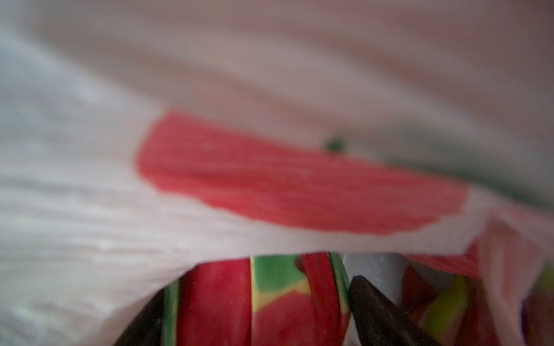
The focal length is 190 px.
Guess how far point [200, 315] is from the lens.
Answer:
about 70mm
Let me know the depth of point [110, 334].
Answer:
about 80mm
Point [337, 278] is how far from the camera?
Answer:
about 85mm
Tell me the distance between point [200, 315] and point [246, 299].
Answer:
about 17mm
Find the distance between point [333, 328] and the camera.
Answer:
about 77mm
